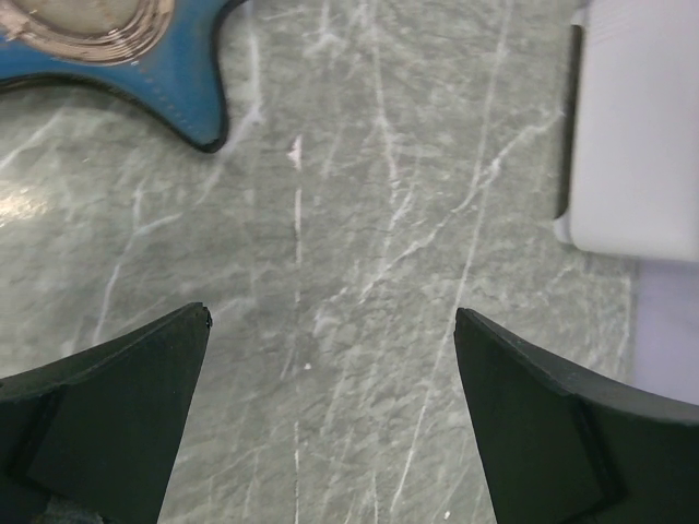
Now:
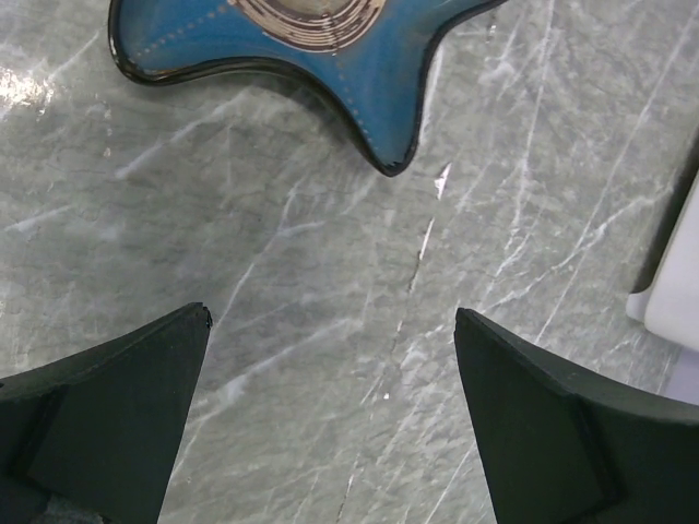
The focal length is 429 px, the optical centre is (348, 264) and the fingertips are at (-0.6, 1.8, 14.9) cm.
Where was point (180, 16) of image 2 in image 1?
out of view
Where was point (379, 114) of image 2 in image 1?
[193, 103]
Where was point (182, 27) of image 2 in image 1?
out of view
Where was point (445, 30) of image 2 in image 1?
[223, 15]
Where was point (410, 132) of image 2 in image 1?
[218, 110]
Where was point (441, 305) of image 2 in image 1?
[338, 268]
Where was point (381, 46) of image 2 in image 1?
[179, 45]
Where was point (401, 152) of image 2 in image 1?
[217, 129]
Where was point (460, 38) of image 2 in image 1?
[269, 22]
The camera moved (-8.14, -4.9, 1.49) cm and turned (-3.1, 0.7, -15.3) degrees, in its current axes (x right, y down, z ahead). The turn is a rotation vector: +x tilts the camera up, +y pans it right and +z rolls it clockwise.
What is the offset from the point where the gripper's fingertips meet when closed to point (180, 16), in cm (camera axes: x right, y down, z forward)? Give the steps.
Same point in image 1: out of view, so can't triangulate
Estimated depth ~ 17.2 cm
Right of the camera ~ -6.8 cm
Down from the camera ~ -10.1 cm
From the fingertips = (right, down, depth) - fingertips = (-6.8, -10.1, 17.2) - (-0.6, 1.8, 14.9) = (-6.2, -11.9, 2.3) cm
Would closing now pinch that exact spot? no
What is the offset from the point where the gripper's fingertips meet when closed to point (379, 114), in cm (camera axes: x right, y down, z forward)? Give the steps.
Same point in image 1: (193, 103)
Lens distortion: small
Without the rotation = (193, 103) rotated by (3.1, -0.7, 15.3) degrees = (236, 38)
Parallax in x = 236 - 379 = -143 px
Pixels from centre = 236 - 348 = -112 px
Depth = (focal length * move right - pixels from centre * move ahead) / parallax = (429 * (-8.14) - (-112) * 1.49) / (-143) = (-3492.06 - (-166.88)) / (-143) = -3325.18 / (-143) = 23.3 cm
Right of the camera = (x - centre x) * depth / focal length = (379 - 348) * 23.3 / 429 = 1.7 cm
Down from the camera = (y - centre y) * depth / focal length = (114 - 264) * 23.3 / 429 = -8.1 cm
From the fingertips = (right, down, depth) - fingertips = (1.7, -8.1, 23.3) - (-0.6, 1.8, 14.9) = (2.3, -9.9, 8.4) cm
Would closing now pinch that exact spot? no
